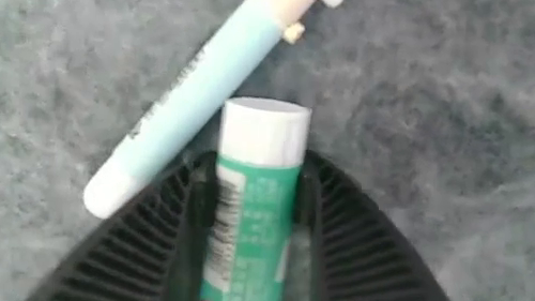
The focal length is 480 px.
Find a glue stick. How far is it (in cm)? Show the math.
Pixel: (262, 143)
Endpoints: (215, 220), (290, 230)
Size in pixels = √((290 - 215)² + (230 - 220)²) = 76 px
Real size ≈ 1.8 cm
Distance = focal length · real size / size in pixels = 480 · 1.8 / 76 = 11.4 cm
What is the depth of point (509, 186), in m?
0.12
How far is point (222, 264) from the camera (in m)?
0.11
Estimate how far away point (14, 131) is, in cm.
12.7
